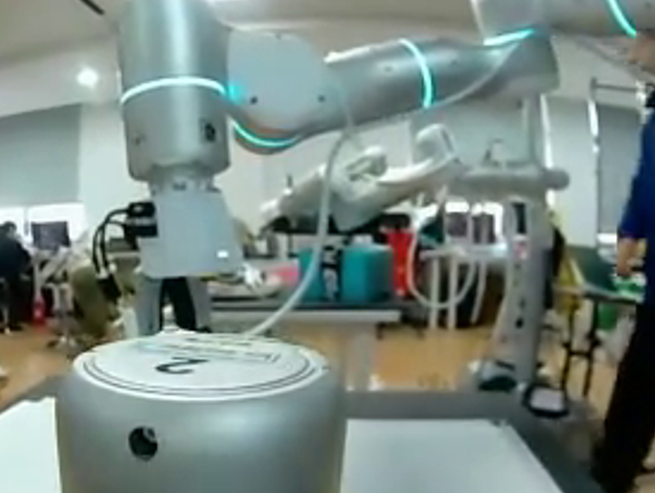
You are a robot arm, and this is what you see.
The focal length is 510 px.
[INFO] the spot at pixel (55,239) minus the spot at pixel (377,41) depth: 0.61 m
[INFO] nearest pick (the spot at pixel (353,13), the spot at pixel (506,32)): the spot at pixel (506,32)
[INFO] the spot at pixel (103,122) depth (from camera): 4.75 m
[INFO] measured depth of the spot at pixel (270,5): 3.48 m
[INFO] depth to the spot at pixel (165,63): 0.41 m
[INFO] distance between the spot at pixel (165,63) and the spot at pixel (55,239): 4.99 m
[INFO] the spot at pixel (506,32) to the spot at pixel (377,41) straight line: 3.72 m
